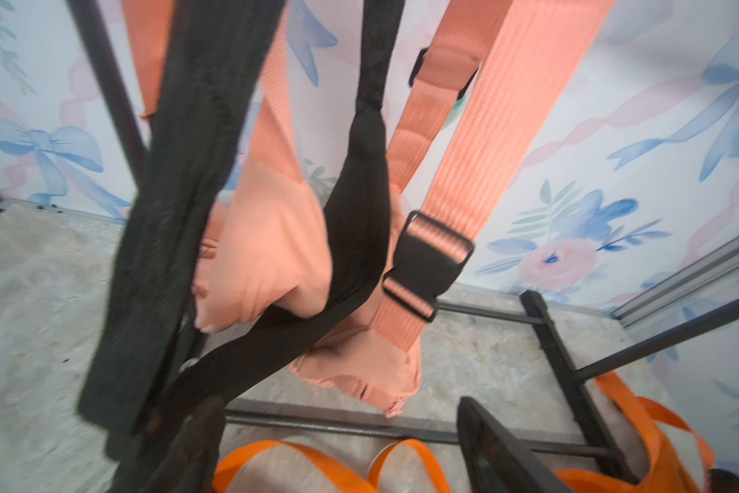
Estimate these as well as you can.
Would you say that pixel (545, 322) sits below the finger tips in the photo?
no
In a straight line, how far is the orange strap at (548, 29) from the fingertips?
0.160 meters
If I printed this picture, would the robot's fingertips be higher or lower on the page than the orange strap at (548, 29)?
lower
